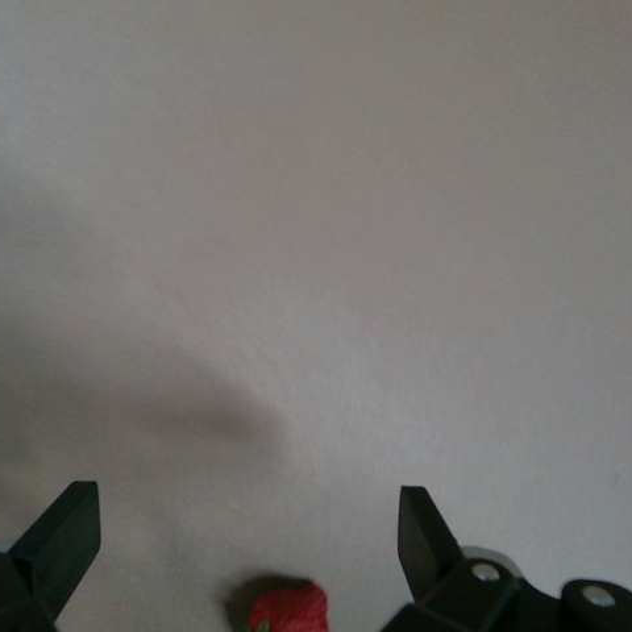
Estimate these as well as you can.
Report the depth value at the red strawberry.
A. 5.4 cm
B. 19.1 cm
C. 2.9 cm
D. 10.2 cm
B
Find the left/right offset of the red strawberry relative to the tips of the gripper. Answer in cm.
1.1 cm to the right
